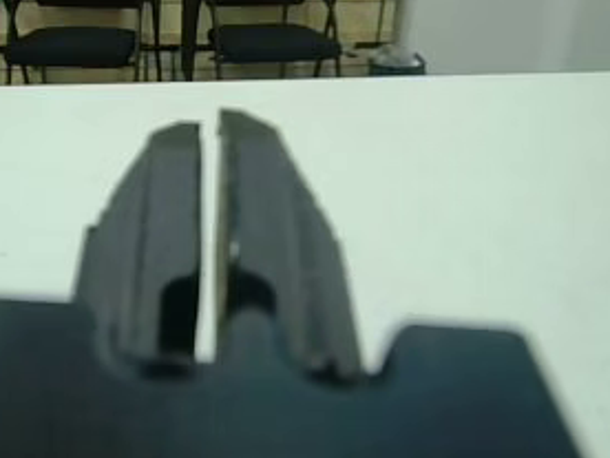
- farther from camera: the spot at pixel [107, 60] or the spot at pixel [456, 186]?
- the spot at pixel [107, 60]
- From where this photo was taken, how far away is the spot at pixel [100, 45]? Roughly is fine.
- 2189 mm
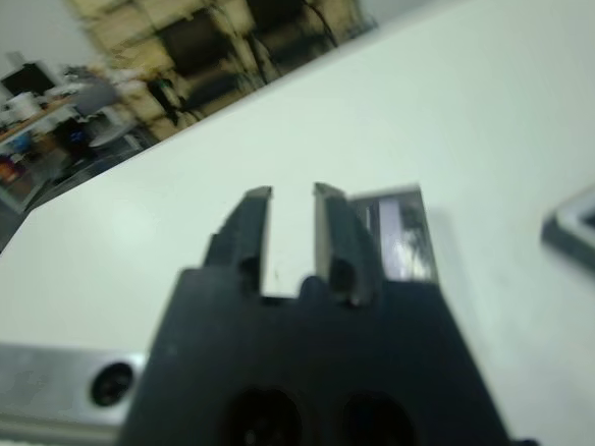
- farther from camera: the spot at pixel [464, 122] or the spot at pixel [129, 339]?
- the spot at pixel [464, 122]
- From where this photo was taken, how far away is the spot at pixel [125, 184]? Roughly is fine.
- 557 mm
